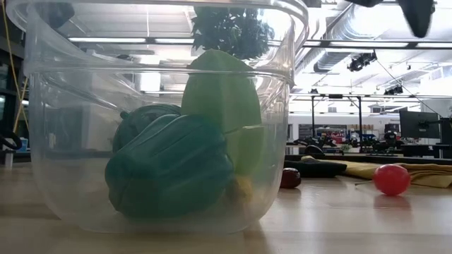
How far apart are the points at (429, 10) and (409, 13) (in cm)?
2.0
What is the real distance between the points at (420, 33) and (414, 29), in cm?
0.6
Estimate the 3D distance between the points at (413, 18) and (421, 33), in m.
0.015
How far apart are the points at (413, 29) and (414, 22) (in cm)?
0.6
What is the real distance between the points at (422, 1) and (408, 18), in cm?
2.1
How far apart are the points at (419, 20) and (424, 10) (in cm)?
1.3
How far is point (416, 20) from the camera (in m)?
0.200
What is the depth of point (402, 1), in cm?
20.9
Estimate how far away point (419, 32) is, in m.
0.200
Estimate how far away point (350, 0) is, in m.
0.275
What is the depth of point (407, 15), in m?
0.206
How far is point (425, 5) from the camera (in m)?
0.207
